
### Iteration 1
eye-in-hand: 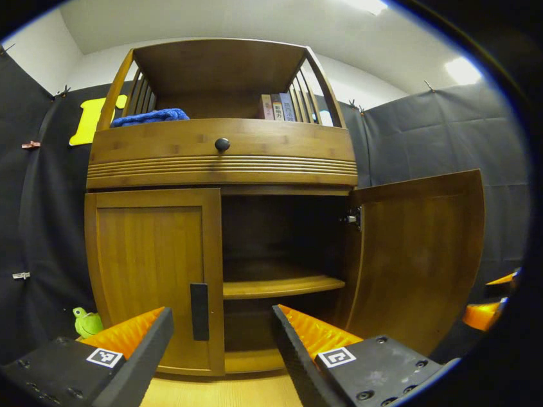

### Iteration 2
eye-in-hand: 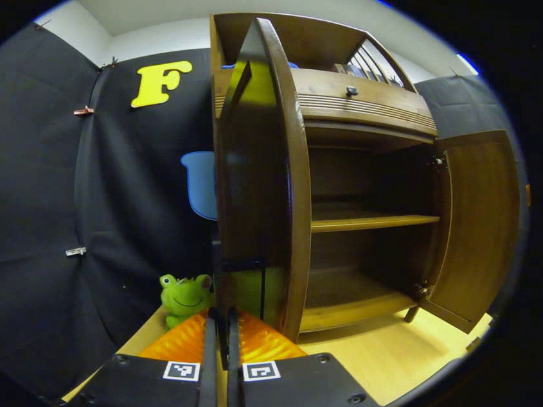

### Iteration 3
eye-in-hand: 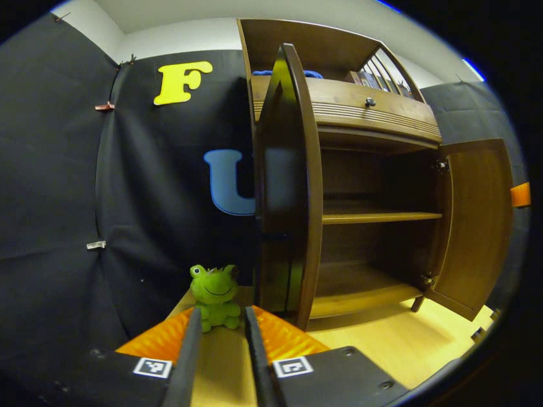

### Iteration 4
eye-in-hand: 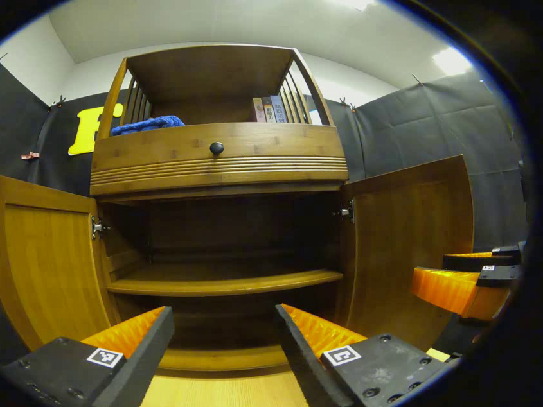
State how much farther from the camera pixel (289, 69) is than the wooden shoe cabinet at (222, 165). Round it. 26 cm.
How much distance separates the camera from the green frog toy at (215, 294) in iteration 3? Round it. 49 cm.
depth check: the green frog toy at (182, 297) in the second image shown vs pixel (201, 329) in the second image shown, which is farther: The green frog toy at (182, 297) in the second image shown.
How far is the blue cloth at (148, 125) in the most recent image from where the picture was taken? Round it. 39 cm.
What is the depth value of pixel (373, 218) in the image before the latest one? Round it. 40 cm.
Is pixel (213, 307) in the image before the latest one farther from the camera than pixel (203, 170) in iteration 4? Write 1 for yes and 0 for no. 1
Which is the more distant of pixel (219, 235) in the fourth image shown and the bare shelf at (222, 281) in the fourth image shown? Pixel (219, 235) in the fourth image shown.
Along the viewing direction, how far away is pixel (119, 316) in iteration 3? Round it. 64 cm.
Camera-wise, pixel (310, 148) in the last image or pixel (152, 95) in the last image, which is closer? Pixel (310, 148) in the last image.
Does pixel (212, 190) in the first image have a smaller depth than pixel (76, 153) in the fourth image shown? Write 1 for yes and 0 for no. 1
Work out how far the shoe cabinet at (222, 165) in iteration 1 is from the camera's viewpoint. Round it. 35 cm.
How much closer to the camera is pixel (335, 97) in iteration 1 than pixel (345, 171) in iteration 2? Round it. 26 cm.
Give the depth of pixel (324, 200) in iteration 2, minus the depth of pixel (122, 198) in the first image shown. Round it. 39 cm.
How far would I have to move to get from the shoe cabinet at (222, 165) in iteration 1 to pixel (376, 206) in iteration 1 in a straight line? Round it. 29 cm.
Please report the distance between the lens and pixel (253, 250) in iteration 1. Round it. 69 cm.
